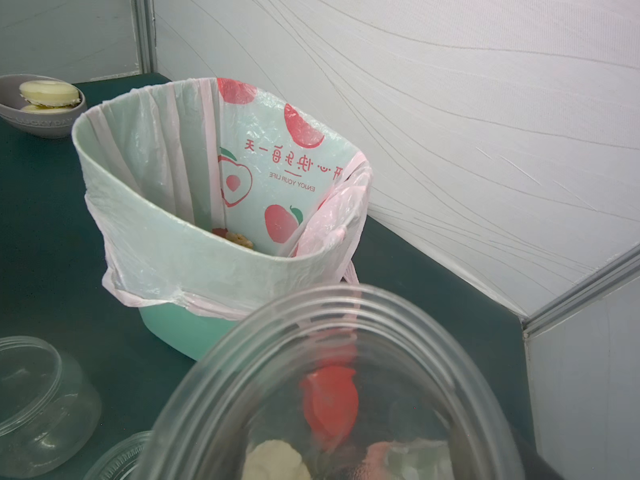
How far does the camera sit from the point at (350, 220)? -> 23.4cm
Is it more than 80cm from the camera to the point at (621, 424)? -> nope
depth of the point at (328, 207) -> 30.0cm
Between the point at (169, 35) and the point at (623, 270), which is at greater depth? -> the point at (169, 35)
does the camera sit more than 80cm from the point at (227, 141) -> nope
